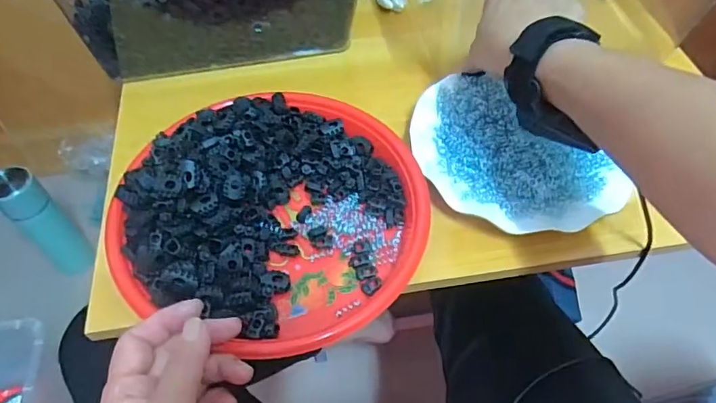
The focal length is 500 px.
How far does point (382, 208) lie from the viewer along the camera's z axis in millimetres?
406

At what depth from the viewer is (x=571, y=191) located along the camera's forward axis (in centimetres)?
40.1

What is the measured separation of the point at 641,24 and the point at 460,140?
12.49 inches

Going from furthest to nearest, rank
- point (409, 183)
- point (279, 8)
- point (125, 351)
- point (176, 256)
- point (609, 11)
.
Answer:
point (609, 11) > point (279, 8) > point (409, 183) > point (176, 256) > point (125, 351)

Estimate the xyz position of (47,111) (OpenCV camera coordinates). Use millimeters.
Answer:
(-625, -180, 1000)

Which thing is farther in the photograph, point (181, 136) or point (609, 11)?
point (609, 11)

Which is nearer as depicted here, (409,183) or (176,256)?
(176,256)

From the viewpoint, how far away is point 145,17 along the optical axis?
0.46 m

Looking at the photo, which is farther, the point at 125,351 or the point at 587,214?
the point at 587,214

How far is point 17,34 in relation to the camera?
89.3 centimetres

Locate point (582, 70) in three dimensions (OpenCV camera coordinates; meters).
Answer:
(0.131, -0.077, 0.292)

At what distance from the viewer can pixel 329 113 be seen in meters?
0.46

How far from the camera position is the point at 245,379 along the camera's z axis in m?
0.29

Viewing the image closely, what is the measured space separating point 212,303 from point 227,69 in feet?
0.93

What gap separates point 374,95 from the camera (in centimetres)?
52.4

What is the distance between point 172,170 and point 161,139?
0.170ft

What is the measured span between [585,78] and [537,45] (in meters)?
0.04

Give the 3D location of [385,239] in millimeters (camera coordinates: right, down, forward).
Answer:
(22, 30, 392)

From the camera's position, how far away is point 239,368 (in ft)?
0.97

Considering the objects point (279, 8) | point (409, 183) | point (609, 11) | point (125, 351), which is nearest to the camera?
point (125, 351)

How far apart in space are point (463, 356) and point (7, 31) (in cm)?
93.5

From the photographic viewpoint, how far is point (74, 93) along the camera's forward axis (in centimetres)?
101.9

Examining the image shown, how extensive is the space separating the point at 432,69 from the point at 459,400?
0.33m
